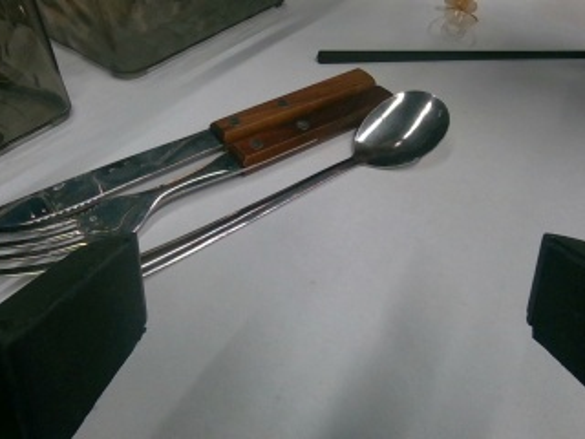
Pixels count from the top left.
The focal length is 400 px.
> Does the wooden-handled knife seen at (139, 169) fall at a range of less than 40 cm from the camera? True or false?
true
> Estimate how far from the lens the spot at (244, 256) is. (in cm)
approximately 14.9 cm
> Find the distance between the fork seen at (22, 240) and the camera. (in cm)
approximately 14.0 cm
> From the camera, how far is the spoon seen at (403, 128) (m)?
approximately 0.191 m
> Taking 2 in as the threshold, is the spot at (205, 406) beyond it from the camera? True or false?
true
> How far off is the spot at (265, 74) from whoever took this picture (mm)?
approximately 228 mm
